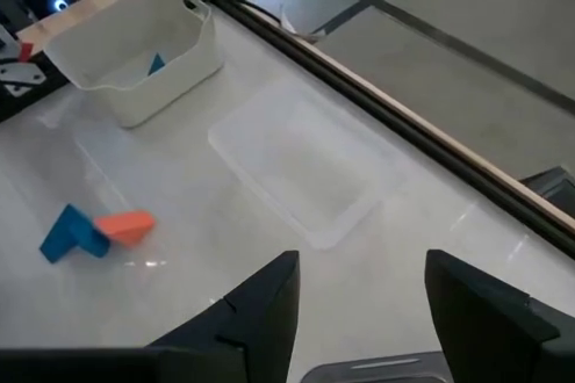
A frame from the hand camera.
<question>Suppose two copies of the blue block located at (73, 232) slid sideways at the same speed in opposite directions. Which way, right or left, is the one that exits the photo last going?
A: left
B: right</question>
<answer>B</answer>
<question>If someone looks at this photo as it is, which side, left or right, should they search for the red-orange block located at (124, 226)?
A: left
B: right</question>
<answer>A</answer>
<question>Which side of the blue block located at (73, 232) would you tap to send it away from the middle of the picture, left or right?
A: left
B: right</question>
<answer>B</answer>
